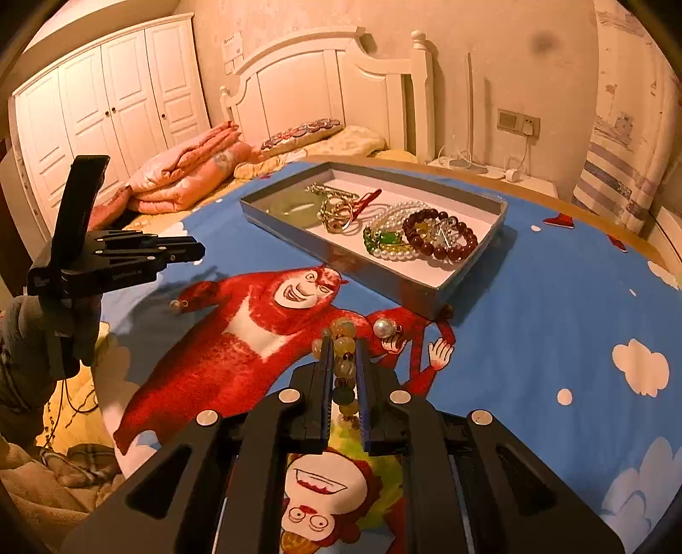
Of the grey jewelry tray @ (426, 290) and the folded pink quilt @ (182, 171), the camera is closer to the grey jewelry tray.
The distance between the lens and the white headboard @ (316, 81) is 104.2 cm.
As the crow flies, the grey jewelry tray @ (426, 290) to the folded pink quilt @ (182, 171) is 114.5 cm.
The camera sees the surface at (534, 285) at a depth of 18.8 cm.
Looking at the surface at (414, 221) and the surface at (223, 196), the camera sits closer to the surface at (414, 221).
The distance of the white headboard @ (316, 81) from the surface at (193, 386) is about 139.9 cm.
